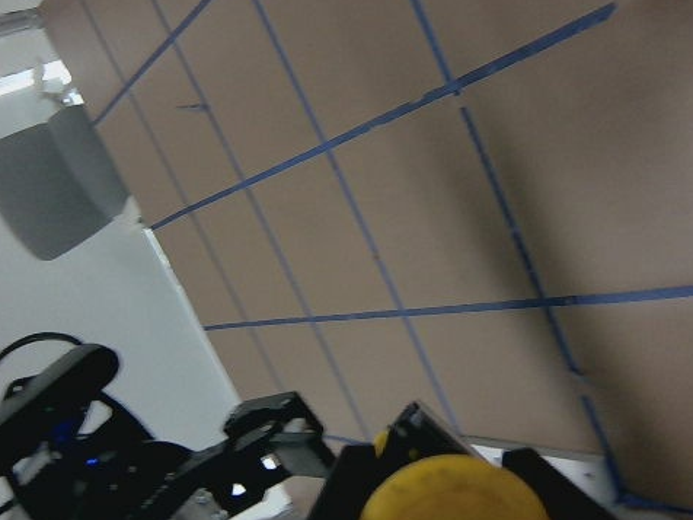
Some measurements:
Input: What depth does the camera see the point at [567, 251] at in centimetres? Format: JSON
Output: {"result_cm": 63.8}
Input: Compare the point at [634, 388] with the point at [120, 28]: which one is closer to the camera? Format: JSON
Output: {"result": "point at [634, 388]"}
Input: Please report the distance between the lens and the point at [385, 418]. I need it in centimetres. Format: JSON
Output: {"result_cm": 106.8}
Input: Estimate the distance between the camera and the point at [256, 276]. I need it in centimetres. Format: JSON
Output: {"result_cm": 117.0}
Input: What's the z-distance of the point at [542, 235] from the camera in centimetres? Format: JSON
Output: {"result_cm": 65.0}
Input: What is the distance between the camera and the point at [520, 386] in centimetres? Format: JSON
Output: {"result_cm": 78.4}
